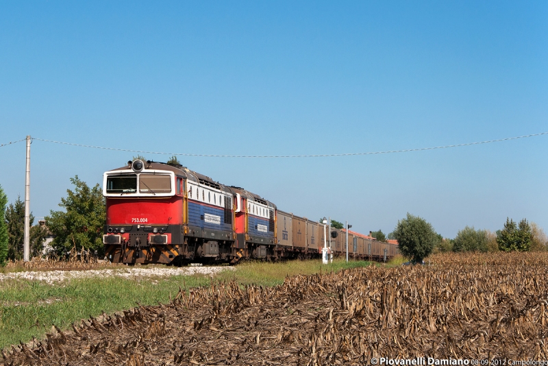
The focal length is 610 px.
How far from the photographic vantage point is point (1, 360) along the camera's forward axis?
792 centimetres

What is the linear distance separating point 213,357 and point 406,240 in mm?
69674

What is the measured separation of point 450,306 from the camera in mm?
8930

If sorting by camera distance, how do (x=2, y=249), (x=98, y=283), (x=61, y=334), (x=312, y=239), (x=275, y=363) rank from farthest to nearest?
(x=312, y=239), (x=2, y=249), (x=98, y=283), (x=61, y=334), (x=275, y=363)

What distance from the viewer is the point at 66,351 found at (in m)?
7.62

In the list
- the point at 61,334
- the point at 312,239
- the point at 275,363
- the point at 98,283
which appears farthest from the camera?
the point at 312,239

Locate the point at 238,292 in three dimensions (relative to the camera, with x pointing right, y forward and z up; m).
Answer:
(-0.66, 11.30, -2.04)

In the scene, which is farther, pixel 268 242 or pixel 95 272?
pixel 268 242

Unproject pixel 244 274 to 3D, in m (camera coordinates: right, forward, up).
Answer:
(-1.06, 21.48, -3.25)

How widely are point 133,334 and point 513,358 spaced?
4.96m

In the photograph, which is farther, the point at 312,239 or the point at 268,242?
the point at 312,239

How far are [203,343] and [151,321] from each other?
5.91 ft

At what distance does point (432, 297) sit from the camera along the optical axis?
966cm

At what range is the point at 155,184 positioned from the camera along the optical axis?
23734mm

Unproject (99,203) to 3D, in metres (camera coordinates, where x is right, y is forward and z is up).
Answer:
(-13.35, 46.34, -1.55)

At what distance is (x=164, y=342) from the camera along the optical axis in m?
7.64

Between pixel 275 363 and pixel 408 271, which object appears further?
pixel 408 271

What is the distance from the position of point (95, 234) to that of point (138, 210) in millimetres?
23038

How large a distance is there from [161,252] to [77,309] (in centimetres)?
1208

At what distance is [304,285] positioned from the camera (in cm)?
1221

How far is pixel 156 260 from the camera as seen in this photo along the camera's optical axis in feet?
79.0

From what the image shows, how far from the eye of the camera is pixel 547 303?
8.72 metres

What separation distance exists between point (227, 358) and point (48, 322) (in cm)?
557
